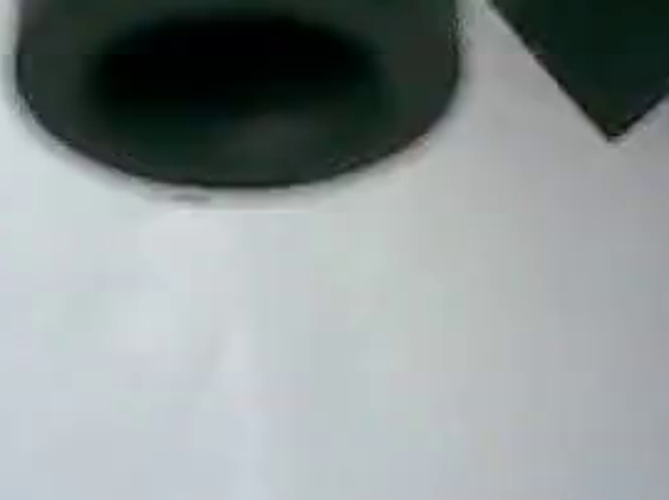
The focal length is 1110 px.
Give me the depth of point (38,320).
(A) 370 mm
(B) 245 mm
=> B
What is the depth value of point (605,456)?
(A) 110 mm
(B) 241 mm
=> B
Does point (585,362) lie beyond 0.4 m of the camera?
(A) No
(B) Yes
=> A
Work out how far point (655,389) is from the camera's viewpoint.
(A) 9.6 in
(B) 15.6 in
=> A
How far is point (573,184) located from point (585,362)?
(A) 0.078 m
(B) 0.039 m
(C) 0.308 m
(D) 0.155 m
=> B
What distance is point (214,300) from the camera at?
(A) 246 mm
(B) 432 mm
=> A
